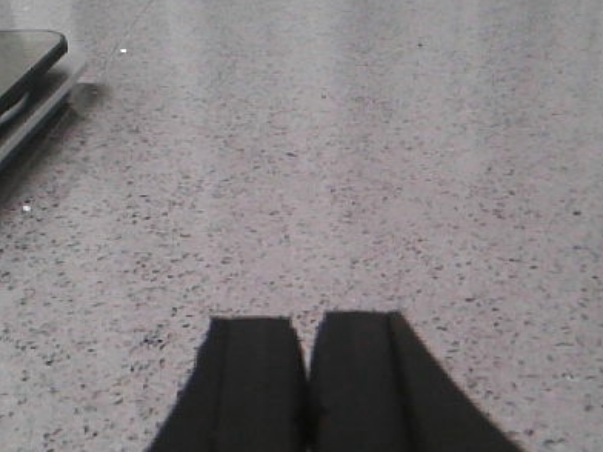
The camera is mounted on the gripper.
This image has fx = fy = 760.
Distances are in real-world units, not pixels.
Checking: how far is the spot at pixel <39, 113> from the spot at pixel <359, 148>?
About 15.4 centimetres, straight-line.

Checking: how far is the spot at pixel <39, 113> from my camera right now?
Roughly 35.8 centimetres.

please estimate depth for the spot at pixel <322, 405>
It's about 8.9 centimetres away.

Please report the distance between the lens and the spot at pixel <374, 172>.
That's 33.9 centimetres.

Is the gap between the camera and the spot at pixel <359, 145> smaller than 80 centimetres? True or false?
True

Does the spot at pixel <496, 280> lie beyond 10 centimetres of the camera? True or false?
True

